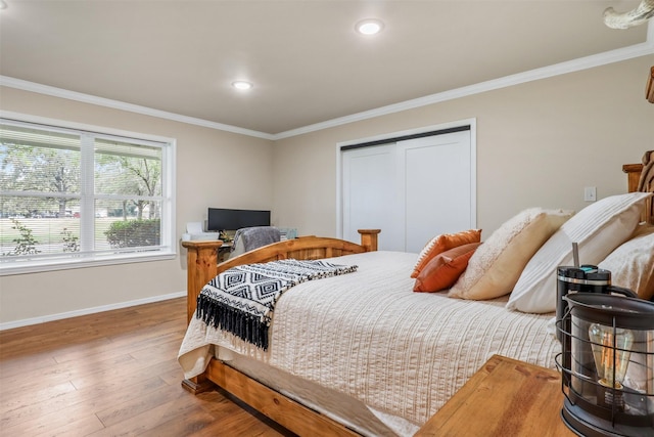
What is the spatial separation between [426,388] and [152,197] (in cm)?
428

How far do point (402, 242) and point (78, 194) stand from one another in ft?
12.3

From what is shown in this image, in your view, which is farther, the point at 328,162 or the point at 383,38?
the point at 328,162

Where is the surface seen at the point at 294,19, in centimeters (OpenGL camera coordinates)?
(-22, 133, -231)

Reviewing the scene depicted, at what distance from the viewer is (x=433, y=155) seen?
389 cm

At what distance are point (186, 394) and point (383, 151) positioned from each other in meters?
3.39

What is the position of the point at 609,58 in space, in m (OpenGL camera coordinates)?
(2.30, 1.30, -2.80)

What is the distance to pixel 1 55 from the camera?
2803 millimetres

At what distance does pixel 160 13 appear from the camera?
2236mm

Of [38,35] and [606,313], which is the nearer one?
[606,313]

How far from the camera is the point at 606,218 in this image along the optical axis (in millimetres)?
1207

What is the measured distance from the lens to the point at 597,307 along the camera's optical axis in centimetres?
58

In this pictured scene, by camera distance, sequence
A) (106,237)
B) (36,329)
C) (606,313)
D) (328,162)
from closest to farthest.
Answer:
1. (606,313)
2. (36,329)
3. (106,237)
4. (328,162)

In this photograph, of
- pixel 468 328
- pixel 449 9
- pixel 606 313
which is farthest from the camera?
pixel 449 9

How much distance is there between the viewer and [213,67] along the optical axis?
303 centimetres

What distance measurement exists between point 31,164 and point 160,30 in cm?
235

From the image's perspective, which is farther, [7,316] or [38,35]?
[7,316]

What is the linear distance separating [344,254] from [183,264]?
2.57 meters

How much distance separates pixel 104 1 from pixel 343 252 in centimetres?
251

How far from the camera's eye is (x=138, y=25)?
2367mm

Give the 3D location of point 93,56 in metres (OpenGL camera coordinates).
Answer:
(-1.92, 1.33, -2.83)

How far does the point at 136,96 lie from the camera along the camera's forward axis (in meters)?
3.78

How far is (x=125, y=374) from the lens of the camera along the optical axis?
2381mm
